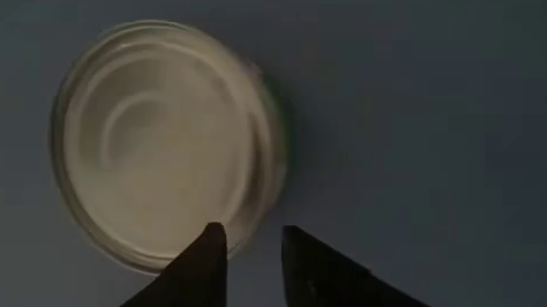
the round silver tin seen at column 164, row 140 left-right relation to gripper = left
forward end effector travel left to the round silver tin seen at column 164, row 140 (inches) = 1.3
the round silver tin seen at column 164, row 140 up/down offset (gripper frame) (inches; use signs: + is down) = -0.9
